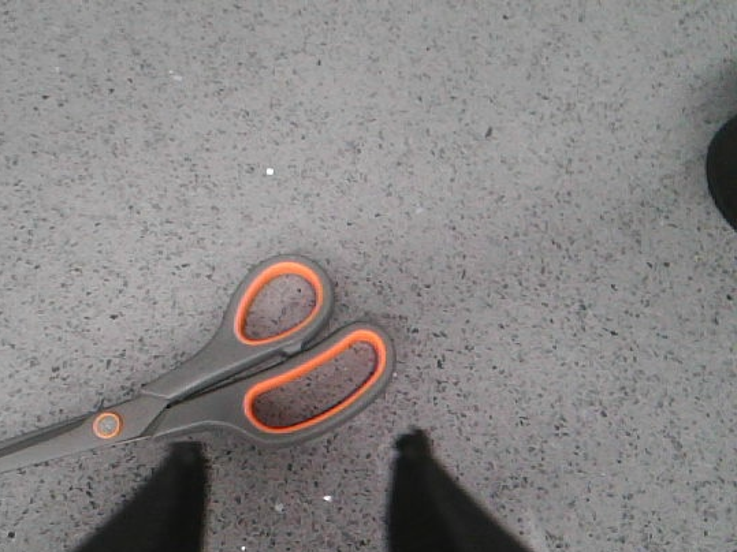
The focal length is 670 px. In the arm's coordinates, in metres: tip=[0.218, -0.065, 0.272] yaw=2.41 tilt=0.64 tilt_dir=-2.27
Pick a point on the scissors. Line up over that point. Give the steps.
Scissors: pixel (208, 392)
Where the gripper would land: (297, 496)
Error right in the image ≈ -0.037 m
Error up in the image ≈ 0.040 m
Image right, in the arm's axes = (cos(yaw), sin(yaw)) = (cos(2.41), sin(2.41)) = (-0.744, 0.668)
Image up, in the arm's axes = (-sin(yaw), cos(yaw)) = (-0.668, -0.744)
Move = error right × image right + error up × image up = -0.037 × (-0.744, 0.668) + 0.040 × (-0.668, -0.744) = (0.001, -0.054) m
Goal = tip + move = (0.218, -0.065) + (0.001, -0.054) = (0.219, -0.119) m
Distance to move = √(0.001² + (-0.054)²) = 0.054 m
Lined up before the move (within 0.02 m)? 0.054 ≥ 0.02, so no
